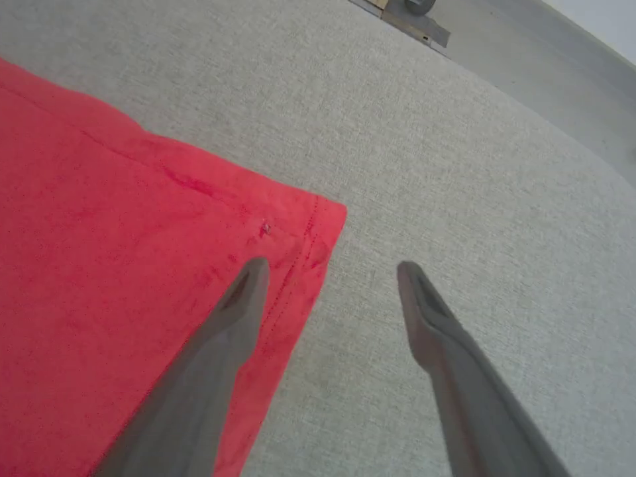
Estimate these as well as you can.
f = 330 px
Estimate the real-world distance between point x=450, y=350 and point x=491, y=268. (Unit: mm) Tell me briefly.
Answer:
Straight line: 140 mm.
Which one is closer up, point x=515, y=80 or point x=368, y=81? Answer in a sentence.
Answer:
Point x=368, y=81 is nearer.
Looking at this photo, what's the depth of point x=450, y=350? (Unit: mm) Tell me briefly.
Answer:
Around 73 mm.
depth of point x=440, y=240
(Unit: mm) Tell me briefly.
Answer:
Depth: 187 mm.
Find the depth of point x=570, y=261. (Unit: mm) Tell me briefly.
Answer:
Somewhere near 212 mm.
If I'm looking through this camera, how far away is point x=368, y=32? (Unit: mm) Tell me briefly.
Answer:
Estimated at 216 mm.
